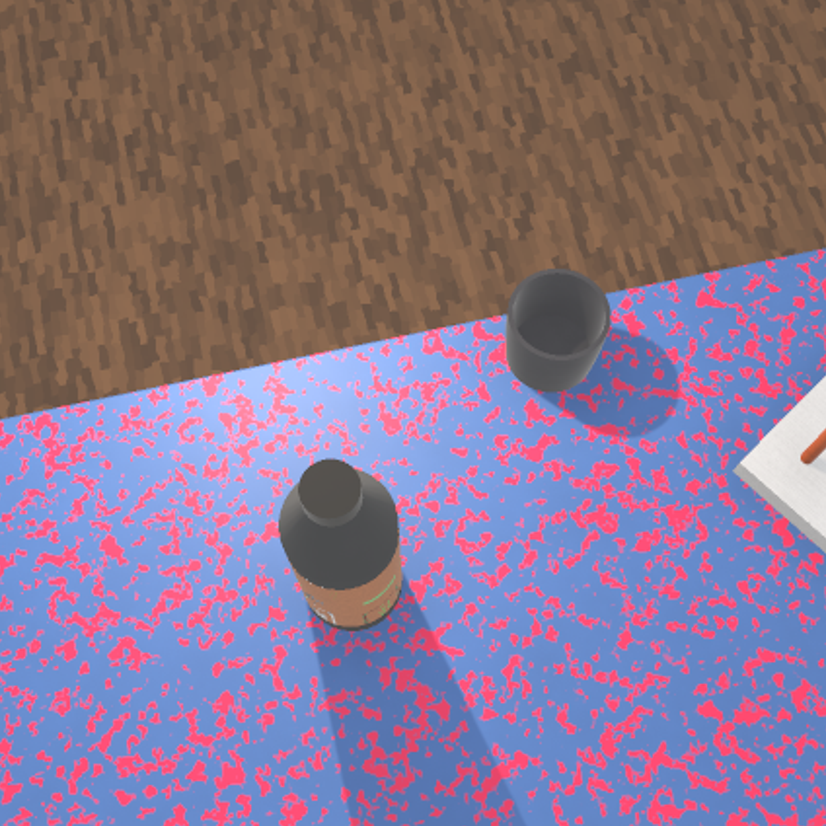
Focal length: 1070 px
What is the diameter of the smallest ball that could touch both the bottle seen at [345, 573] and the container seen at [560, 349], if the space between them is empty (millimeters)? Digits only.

145

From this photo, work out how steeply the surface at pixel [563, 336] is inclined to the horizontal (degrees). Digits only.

0

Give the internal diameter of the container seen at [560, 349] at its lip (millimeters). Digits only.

60

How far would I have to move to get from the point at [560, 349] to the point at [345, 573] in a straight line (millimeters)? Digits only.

267

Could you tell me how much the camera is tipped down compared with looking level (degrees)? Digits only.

67

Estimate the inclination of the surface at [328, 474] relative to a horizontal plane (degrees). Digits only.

0

